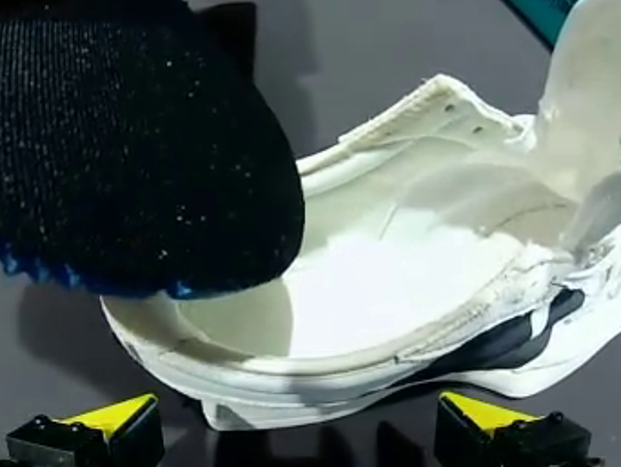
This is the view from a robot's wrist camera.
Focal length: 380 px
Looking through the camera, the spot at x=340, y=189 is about 139mm away.
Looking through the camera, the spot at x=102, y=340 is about 193mm away.
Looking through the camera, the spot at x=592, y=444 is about 147mm away.
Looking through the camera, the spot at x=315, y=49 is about 324mm away.
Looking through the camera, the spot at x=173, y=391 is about 178mm away.
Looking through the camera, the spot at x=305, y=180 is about 133mm away.
